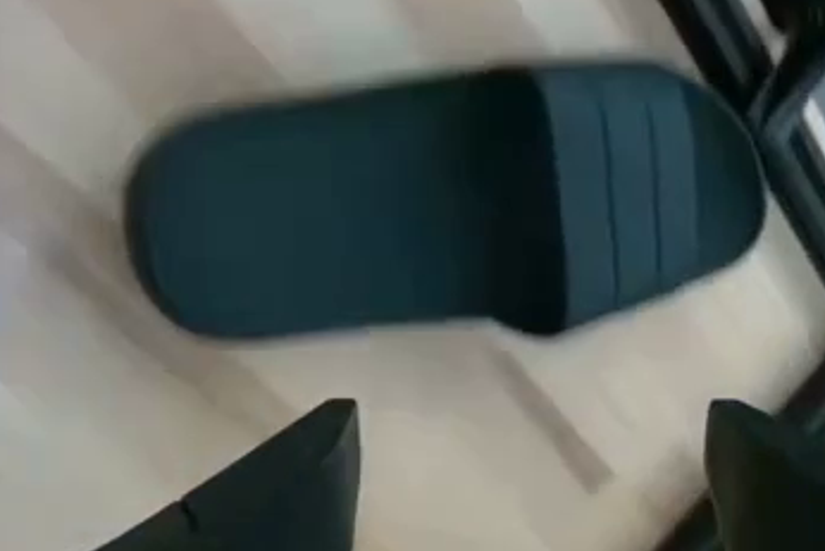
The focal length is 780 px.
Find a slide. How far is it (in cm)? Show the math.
Location: (439, 196)
Edges: (439, 77), (450, 318)
Span in pixels = √((450 − 439)² + (318 − 77)²) = 241 px
Real span ≈ 8.2 cm
Depth = focal length × real span ÷ span in pixels = 780 × 8.2 ÷ 241 = 26.5 cm
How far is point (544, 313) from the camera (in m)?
0.262
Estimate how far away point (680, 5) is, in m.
0.314
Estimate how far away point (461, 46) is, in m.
0.287
